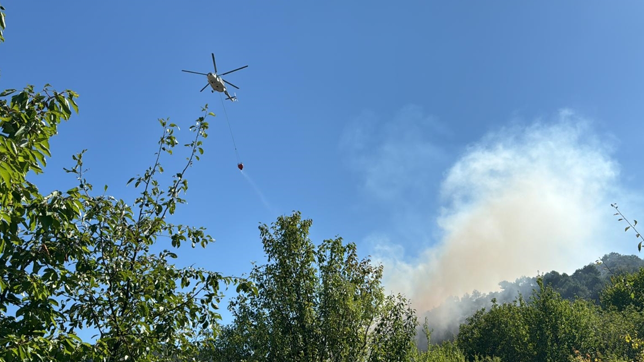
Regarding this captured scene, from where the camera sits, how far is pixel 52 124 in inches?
226

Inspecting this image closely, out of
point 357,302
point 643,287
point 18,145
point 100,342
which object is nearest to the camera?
point 18,145

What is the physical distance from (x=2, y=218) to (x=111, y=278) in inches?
86.1

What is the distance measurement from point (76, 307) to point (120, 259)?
3.12 ft

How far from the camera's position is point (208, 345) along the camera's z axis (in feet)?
23.4

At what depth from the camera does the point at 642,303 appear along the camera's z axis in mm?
55994

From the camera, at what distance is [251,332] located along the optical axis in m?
13.9

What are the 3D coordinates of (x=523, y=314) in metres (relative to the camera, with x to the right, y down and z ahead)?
(24.20, 16.09, 47.08)

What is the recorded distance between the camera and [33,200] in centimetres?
527

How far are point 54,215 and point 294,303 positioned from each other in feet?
31.4

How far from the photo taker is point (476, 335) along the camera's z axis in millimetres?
67161

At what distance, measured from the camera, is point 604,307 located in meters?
66.8

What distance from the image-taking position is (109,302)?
656cm

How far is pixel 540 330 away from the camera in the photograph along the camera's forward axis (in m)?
43.5

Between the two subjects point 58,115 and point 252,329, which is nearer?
point 58,115

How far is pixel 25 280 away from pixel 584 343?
167ft

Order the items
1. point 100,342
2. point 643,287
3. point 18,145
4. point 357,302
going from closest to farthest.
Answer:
1. point 18,145
2. point 100,342
3. point 357,302
4. point 643,287

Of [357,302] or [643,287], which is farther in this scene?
[643,287]

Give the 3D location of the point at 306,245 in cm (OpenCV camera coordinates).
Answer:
(-56, 238, 1446)

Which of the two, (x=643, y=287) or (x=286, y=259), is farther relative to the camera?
(x=643, y=287)

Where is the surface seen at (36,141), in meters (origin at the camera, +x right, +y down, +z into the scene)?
(-3.69, -0.52, 5.13)

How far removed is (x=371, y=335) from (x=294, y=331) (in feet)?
8.80

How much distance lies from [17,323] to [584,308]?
5623 centimetres
